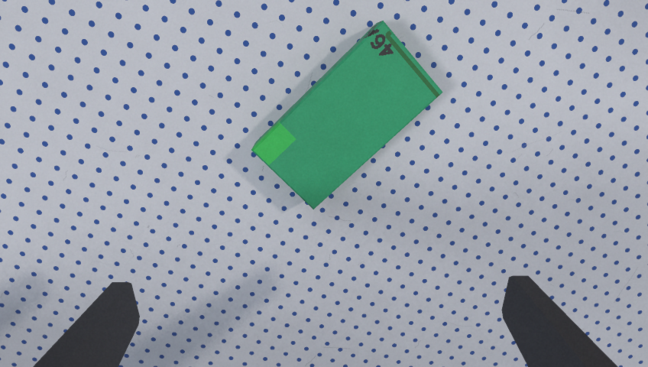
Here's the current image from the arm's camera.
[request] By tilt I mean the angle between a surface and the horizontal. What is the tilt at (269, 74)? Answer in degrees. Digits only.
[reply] 0
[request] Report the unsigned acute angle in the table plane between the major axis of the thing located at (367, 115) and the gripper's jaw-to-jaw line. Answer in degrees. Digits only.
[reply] 43
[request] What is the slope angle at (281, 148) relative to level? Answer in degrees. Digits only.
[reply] 0
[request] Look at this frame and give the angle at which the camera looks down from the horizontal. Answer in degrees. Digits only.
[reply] 72
